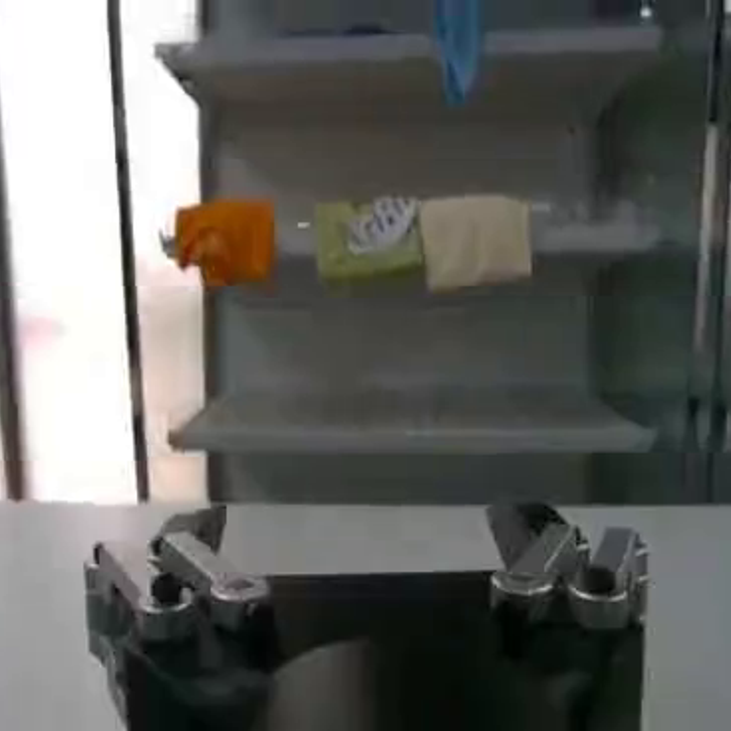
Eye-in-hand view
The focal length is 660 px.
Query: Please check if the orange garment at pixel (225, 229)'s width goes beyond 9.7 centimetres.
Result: yes
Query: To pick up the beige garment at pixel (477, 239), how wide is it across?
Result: 18.4 centimetres
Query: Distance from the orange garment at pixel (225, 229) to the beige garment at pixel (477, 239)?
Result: 44.8 centimetres
